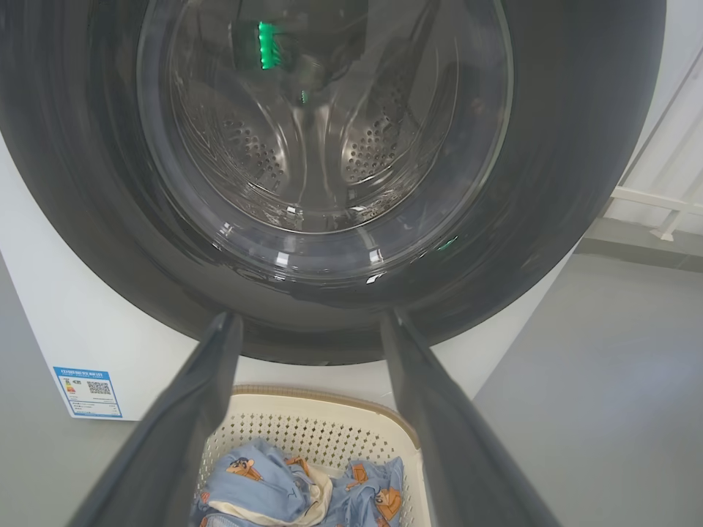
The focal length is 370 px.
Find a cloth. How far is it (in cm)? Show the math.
Pixel: (254, 496)
Opposite edges: (206, 483), (402, 483)
Span in the image = 402 - 206 = 196 px
True span: about 23.0 cm
Depth = focal length * true span / span in the image = 370 * 23.0 / 196 = 43.4 cm
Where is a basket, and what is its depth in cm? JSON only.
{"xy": [332, 429], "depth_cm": 49.0}
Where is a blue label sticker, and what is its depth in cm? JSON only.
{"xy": [85, 383], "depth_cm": 45.0}
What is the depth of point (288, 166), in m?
0.37
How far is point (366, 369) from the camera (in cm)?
49.0
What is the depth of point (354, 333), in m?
0.39
